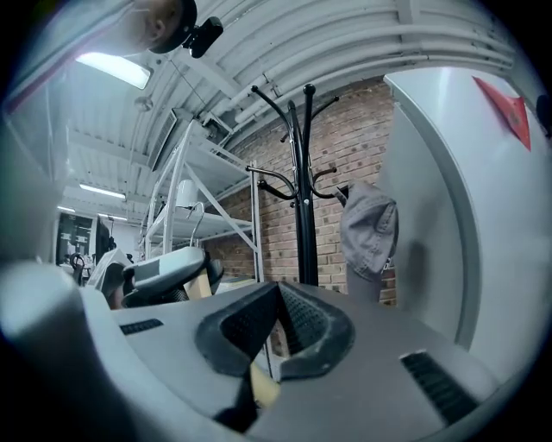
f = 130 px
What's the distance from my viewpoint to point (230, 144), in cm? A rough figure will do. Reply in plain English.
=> Measured from the camera, point (230, 144) is 159 cm away.
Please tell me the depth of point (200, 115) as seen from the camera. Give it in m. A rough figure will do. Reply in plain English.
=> From the lens, point (200, 115) is about 1.26 m away.
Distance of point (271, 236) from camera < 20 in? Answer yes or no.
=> No
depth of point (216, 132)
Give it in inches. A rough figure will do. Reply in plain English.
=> Seen from the camera, point (216, 132) lies at a depth of 58 in.
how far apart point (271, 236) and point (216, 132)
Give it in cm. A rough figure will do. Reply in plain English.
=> The estimated distance from point (216, 132) to point (271, 236) is 156 cm.
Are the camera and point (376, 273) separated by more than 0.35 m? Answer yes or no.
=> No
